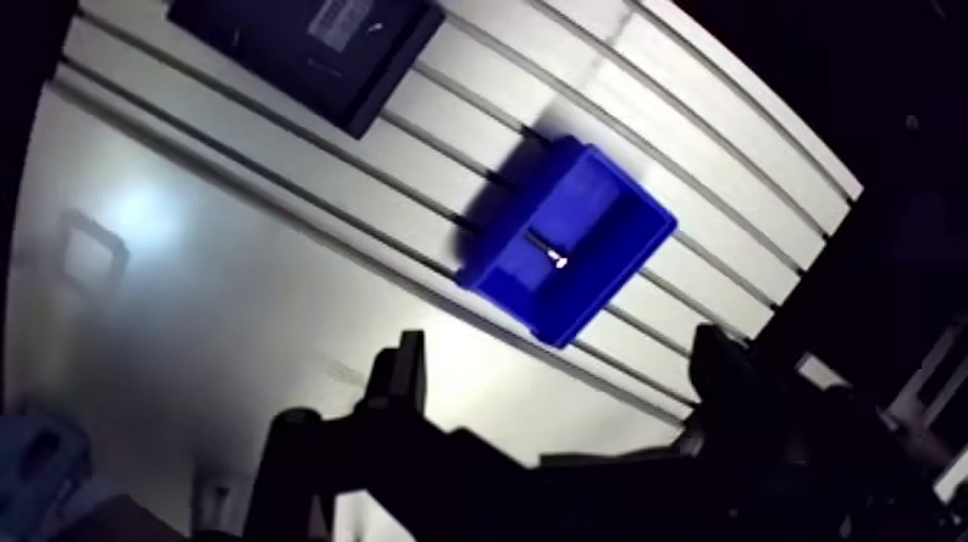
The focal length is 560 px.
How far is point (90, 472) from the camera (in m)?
0.603
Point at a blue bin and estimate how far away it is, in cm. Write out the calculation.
Position in the image: (582, 205)
Opposite edges: (513, 203), (618, 289)
Apparent size = √((618 - 513)² + (289 - 203)²) = 136 px
Actual size ≈ 11.4 cm
Depth = focal length · actual size / apparent size = 560 · 11.4 / 136 = 46.9 cm
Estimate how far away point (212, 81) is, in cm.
44.2
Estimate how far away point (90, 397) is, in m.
0.569
